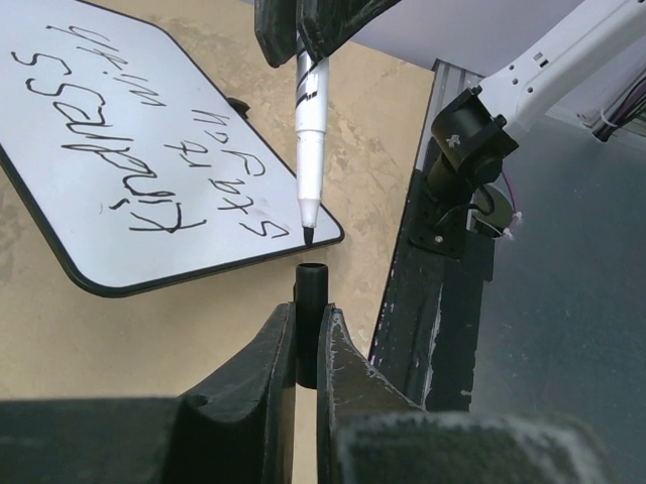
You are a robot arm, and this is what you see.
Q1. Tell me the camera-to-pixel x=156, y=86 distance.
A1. 0.480 metres

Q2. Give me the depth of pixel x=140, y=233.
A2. 0.308 metres

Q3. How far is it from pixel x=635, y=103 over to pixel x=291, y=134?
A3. 0.553 metres

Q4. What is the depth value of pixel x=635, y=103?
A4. 0.675 metres

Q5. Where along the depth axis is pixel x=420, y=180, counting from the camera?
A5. 0.592 metres

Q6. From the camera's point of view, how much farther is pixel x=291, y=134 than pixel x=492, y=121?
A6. 0.153 metres

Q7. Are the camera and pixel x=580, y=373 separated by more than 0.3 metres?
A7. yes

